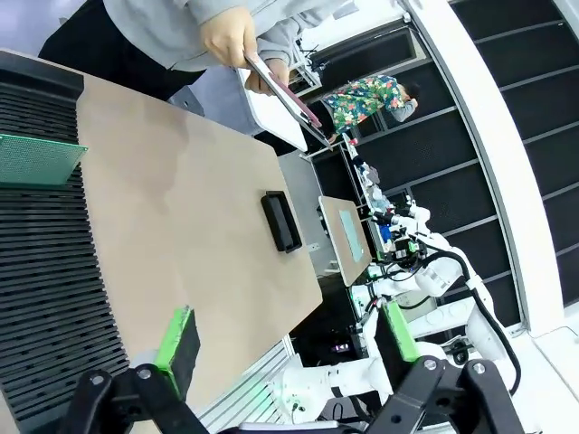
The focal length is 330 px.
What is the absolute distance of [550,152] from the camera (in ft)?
11.769

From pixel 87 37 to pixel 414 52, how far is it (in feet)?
15.950

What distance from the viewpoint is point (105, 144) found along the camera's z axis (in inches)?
18.33

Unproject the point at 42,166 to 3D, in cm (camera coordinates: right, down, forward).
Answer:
(-27.9, -6.3, 29.4)

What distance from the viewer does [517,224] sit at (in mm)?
3668

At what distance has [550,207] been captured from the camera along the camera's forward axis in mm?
3653

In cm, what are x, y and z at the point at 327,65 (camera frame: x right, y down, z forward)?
(59.8, -244.8, 470.1)

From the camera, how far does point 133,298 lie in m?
0.432

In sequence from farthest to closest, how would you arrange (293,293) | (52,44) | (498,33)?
(498,33) > (293,293) > (52,44)

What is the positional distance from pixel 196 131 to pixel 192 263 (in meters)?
0.334

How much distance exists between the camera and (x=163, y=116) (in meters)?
0.633

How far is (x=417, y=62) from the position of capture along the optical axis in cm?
420.7

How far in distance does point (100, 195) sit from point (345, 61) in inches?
196.80

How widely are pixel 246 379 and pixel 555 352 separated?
4.220 metres

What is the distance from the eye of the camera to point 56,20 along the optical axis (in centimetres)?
111.7

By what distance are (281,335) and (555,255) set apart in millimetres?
4577

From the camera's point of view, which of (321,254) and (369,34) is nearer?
(321,254)

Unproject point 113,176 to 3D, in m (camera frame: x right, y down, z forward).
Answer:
(-0.278, -0.072, 0.465)

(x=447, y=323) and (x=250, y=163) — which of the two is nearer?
(x=250, y=163)

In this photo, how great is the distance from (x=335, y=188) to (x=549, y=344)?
151.80 inches

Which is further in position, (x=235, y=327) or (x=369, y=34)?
(x=369, y=34)

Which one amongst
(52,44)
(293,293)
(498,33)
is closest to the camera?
(52,44)

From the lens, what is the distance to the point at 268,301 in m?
0.787
